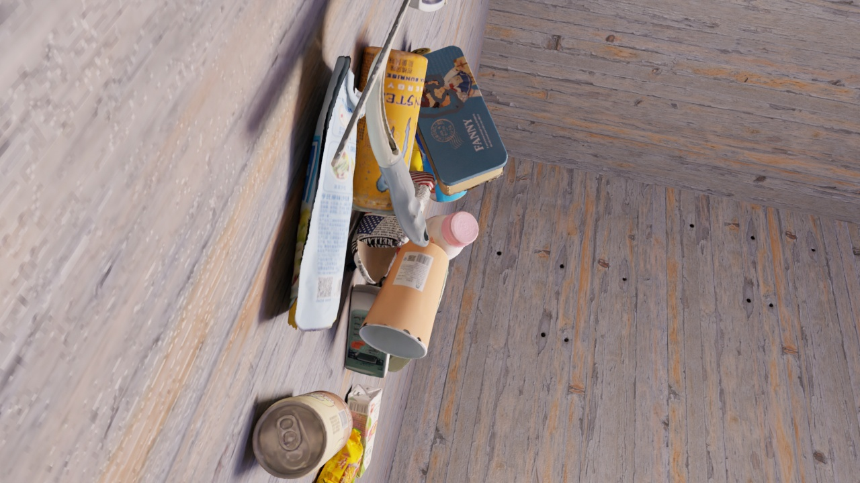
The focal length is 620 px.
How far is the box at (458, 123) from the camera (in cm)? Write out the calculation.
Edge pixels: (422, 54), (478, 185)
True span across the line of sight ≈ 17.3 cm
Span in the image = sqrt((478 - 422)^2 + (185 - 54)^2) = 142 px
Distance from the camera = focal length * true span / span in the image = 620 * 17.3 / 142 = 75.5 cm
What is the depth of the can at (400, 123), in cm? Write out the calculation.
Edge pixels: (396, 49), (375, 213)
True span across the line of sight ≈ 15.3 cm
Span in the image = sqrt((396 - 375)^2 + (213 - 49)^2) = 165 px
Distance from the camera = focal length * true span / span in the image = 620 * 15.3 / 165 = 57.5 cm
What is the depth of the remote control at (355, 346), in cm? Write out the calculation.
Edge pixels: (371, 285), (364, 374)
True span across the line of sight ≈ 11.3 cm
Span in the image = sqrt((371 - 364)^2 + (374 - 285)^2) = 89 px
Distance from the camera = focal length * true span / span in the image = 620 * 11.3 / 89 = 78.7 cm
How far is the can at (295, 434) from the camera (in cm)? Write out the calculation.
Edge pixels: (253, 433), (351, 433)
True span across the line of sight ≈ 7.9 cm
Span in the image = 351 - 253 = 98 px
Distance from the camera = focal length * true span / span in the image = 620 * 7.9 / 98 = 50.0 cm
